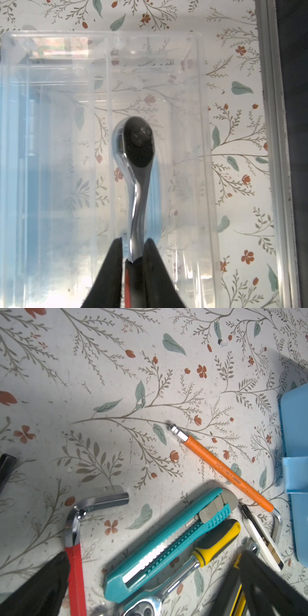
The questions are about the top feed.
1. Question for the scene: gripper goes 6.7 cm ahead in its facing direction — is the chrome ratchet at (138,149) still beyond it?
No.
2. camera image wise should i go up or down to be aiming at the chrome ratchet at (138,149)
Up.
